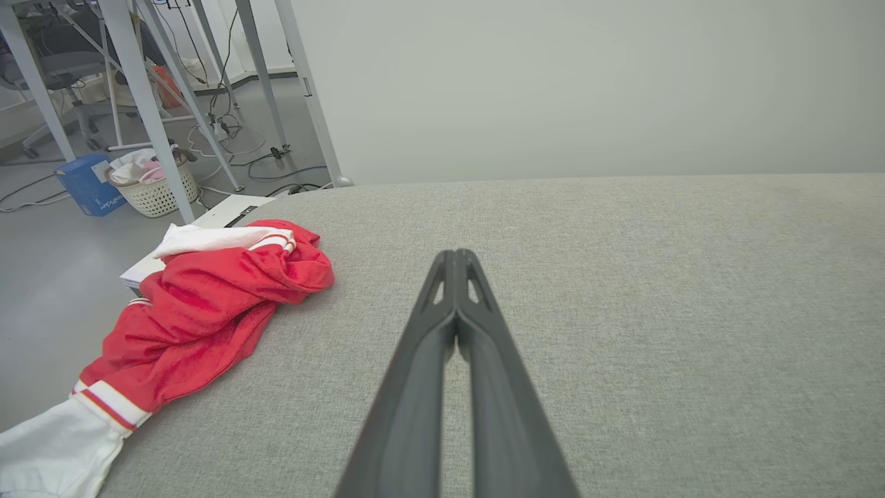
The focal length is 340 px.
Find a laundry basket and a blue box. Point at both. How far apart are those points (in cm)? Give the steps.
Laundry basket: at (148, 196), depth ≈ 111.1 cm
Blue box: at (97, 196), depth ≈ 118.6 cm
Offset in the image plane ≈ 27.5 cm
Depth offset = 118.6 − 111.1 = 7.5 cm
Distance = √(offset in the image plane² + depth offset²) = √(27.5² + 7.5²) = 28.5 cm
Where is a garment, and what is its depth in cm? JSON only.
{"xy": [189, 329], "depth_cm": 24.3}
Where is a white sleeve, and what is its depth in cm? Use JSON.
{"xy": [69, 429], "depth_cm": 20.3}
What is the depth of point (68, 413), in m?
0.203
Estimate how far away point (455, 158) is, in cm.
68.4
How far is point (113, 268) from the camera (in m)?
0.970
